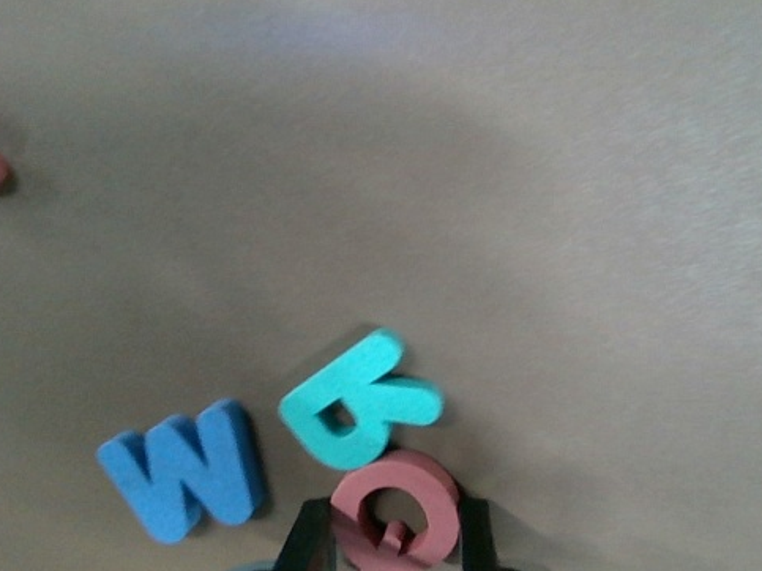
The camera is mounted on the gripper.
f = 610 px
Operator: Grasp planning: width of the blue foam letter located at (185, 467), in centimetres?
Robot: Something like 3.6 centimetres.
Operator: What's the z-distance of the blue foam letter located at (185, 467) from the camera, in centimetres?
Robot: 15.3 centimetres from the camera.
